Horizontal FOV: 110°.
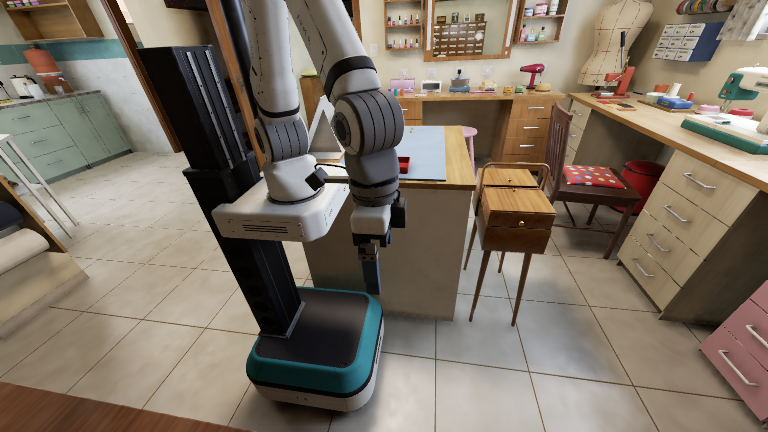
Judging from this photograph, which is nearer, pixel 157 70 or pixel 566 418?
pixel 157 70

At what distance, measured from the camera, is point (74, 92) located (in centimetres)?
347.1

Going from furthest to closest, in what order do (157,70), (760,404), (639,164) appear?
(639,164)
(760,404)
(157,70)

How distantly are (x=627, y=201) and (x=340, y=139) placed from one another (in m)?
1.870

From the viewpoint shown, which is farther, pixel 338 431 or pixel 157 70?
pixel 338 431

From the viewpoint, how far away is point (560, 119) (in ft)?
4.948

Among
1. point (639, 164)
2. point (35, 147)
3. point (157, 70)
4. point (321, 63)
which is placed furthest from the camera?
point (35, 147)

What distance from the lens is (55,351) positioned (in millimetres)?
1384

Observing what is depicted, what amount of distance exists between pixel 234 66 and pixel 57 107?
2.680 meters

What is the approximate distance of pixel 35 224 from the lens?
1466mm

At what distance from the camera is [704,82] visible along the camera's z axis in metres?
1.807

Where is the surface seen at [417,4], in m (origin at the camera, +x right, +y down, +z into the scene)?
(0.317, -2.003, 2.569)

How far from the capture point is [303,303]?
121.9 centimetres

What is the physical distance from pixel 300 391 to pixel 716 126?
216.4cm

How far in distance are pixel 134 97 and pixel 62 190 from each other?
142.5 centimetres

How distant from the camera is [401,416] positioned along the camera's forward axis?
1076 millimetres

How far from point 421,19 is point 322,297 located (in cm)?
263.8

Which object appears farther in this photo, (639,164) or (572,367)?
(639,164)

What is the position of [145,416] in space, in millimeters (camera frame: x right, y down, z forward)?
(-358, 301, 408)

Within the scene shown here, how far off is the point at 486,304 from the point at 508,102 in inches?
79.13

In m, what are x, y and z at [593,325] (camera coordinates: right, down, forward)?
(1.053, 0.550, 1.364)

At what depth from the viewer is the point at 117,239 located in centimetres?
218.8

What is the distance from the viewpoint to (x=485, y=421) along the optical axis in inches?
41.30
